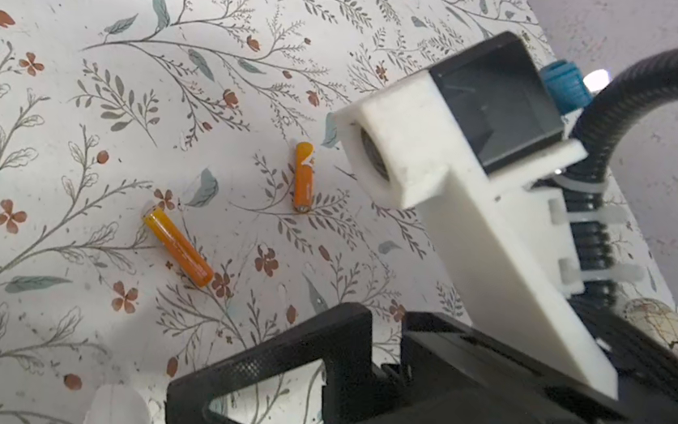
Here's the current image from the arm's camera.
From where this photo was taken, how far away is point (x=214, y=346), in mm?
It's 266 millimetres away.
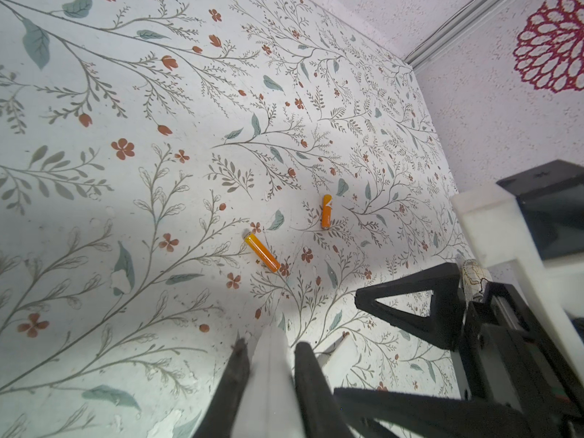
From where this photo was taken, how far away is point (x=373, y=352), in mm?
It's 298 millimetres away.
